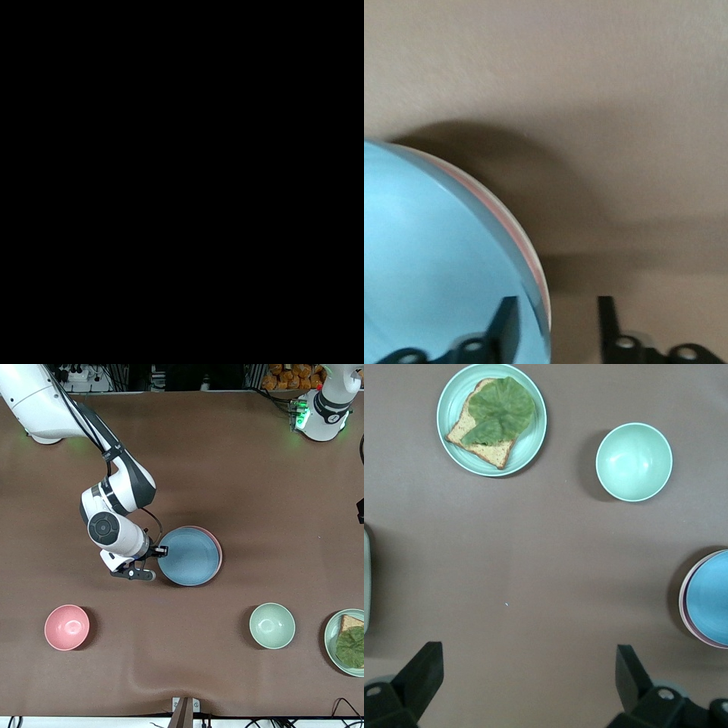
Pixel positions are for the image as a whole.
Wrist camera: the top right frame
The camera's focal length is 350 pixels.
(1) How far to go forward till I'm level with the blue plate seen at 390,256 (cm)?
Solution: 4.5 centimeters.
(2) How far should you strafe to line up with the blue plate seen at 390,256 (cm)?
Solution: Left by 10.2 centimeters.
